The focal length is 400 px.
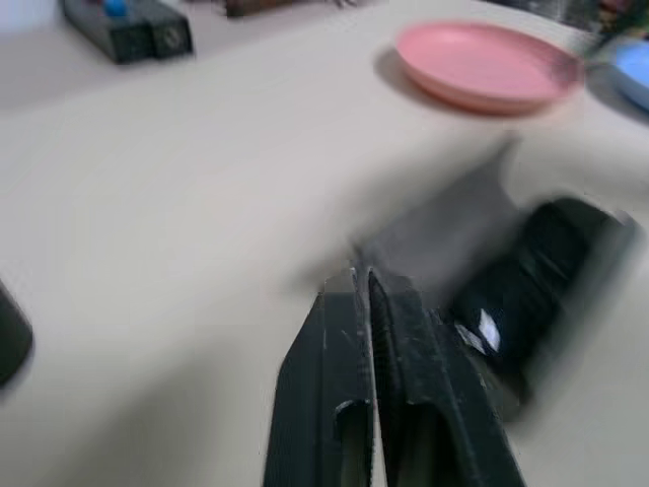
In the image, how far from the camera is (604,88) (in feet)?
1.410

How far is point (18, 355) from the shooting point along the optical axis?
180mm

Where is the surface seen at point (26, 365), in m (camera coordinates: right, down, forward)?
(-0.140, 0.057, 0.185)

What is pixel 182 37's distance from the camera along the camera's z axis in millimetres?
418

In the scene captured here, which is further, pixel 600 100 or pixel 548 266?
pixel 600 100

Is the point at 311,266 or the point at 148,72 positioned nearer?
the point at 311,266

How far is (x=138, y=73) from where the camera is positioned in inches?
16.19

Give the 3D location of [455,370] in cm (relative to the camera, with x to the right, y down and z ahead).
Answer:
(2.1, 2.0, 6.3)

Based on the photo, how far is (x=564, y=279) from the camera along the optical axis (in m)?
0.193

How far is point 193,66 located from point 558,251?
0.396 m

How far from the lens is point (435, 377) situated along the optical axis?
61 millimetres

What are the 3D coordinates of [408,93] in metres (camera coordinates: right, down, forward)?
(0.082, -0.150, 0.395)

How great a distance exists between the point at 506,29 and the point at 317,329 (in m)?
0.529

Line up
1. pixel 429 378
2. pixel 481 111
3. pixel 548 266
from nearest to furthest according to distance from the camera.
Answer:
1. pixel 429 378
2. pixel 548 266
3. pixel 481 111

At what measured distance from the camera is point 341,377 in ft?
0.199

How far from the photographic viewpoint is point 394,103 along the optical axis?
1.243 feet

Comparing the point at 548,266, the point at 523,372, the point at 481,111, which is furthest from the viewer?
the point at 481,111

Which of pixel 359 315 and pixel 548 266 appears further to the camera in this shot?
pixel 548 266

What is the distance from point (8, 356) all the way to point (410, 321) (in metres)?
0.191

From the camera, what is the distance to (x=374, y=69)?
43.2 cm

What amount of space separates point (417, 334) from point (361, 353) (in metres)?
0.011

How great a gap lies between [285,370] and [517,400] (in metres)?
0.128
